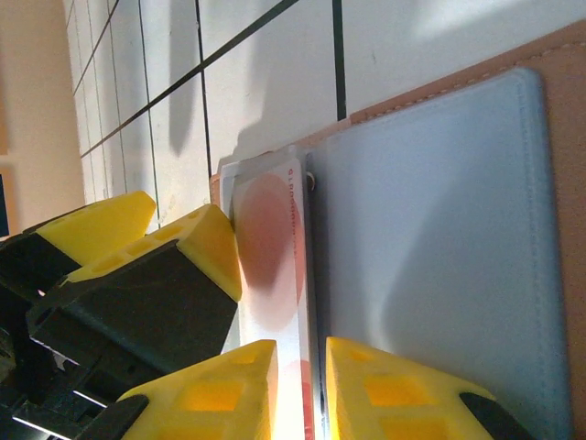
Q1. Out of pixel (134,178) and pixel (385,203), which is closer in?
A1. pixel (385,203)

Q2. Out of pixel (370,402) and pixel (75,399), which is closer in?
A2. pixel (370,402)

Q3. Out of pixel (291,292) and pixel (503,192), which is closer in?
A3. pixel (503,192)

Q4. Estimate how far from the lens pixel (238,255) is. Don't use digits.
A4. one hundred fifty-two millimetres

